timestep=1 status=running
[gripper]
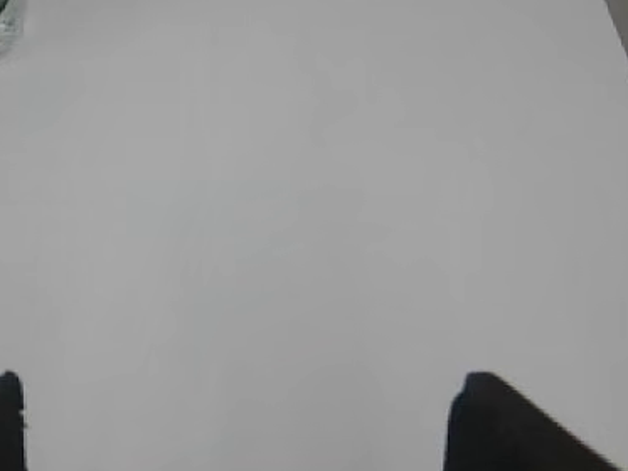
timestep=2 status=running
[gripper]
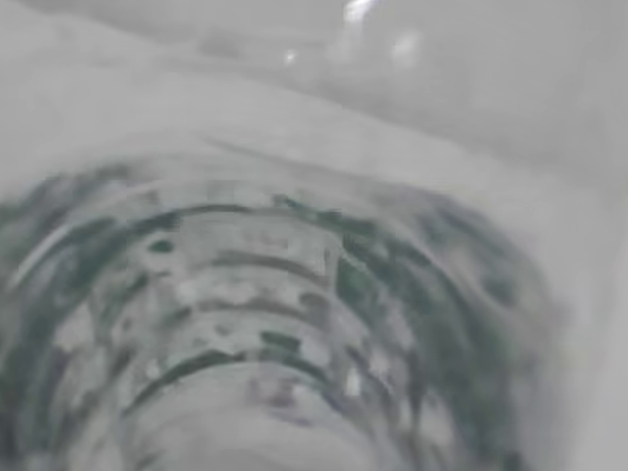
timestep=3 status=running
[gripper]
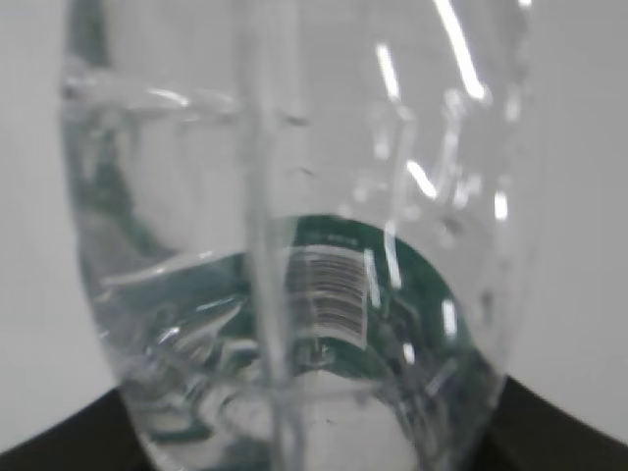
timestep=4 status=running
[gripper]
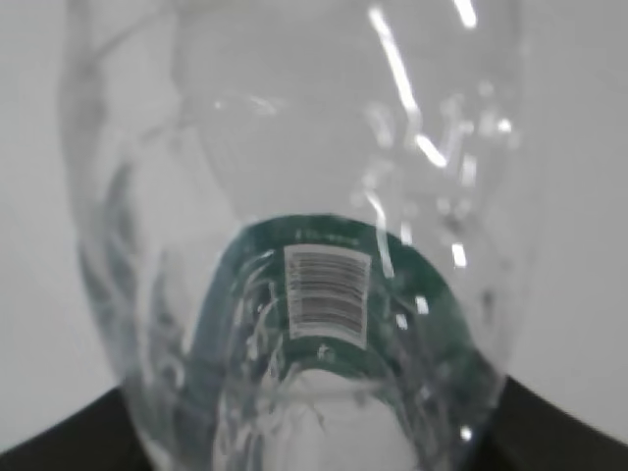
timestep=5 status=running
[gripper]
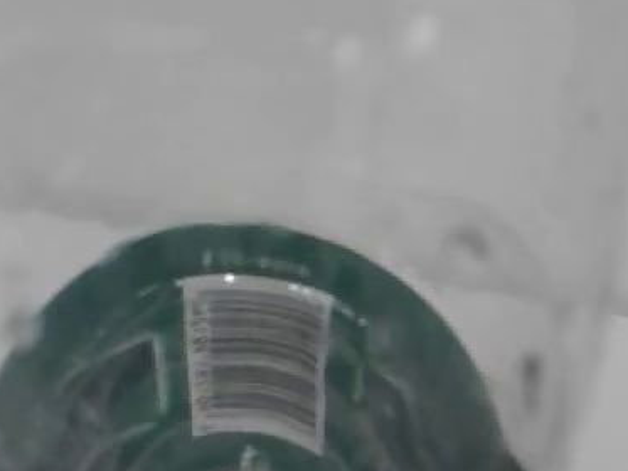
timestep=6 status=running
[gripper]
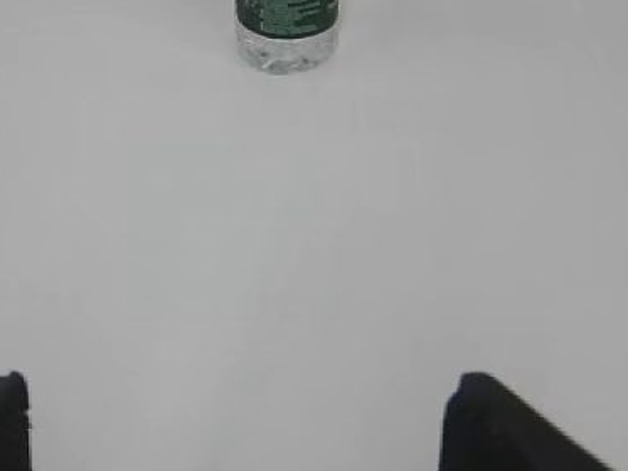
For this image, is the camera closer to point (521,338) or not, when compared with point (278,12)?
yep
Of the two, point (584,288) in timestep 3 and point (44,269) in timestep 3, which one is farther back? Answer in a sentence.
Point (44,269) in timestep 3 lies farther out.
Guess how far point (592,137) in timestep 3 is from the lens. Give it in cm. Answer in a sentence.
I'd estimate 28.5 cm.
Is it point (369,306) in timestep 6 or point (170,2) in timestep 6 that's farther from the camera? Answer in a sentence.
The more distant is point (170,2) in timestep 6.
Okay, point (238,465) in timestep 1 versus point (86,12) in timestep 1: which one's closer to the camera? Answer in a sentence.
Point (238,465) in timestep 1 is closest.
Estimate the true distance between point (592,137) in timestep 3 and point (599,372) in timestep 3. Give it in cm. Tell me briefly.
Roughly 13.4 cm.
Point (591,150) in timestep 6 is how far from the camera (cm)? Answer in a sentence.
The depth is 46.0 cm.
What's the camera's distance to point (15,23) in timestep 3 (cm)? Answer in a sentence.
It's roughly 34.7 cm from the lens.
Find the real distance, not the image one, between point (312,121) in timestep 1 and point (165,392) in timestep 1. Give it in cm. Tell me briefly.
17.7 cm or so.
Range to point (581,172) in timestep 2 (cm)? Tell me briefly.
46.7 cm from the camera.
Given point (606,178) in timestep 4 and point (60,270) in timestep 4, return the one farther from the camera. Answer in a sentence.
It would be point (60,270) in timestep 4.
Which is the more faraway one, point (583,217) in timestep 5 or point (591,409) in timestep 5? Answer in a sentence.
Point (583,217) in timestep 5 is deeper.
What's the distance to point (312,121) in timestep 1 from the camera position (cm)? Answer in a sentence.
I'd say 45.6 cm.
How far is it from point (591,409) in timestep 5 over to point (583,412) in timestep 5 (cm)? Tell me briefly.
Looks like 0.5 cm.
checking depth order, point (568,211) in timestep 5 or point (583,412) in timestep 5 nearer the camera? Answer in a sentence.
Point (583,412) in timestep 5 is closest.
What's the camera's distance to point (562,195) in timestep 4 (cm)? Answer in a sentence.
That's 27.9 cm.
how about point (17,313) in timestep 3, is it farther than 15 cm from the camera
yep
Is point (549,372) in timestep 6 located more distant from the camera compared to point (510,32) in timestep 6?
nope
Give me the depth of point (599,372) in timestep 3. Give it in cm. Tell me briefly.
Estimated at 27.2 cm.
